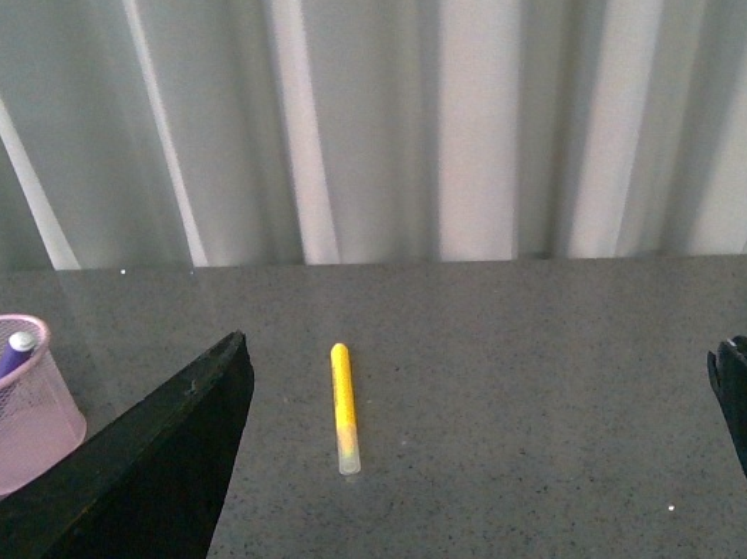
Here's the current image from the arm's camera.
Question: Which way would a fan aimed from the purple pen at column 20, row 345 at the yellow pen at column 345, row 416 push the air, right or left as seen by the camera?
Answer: Right.

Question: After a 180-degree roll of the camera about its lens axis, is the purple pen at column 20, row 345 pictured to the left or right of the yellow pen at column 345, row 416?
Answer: Right.

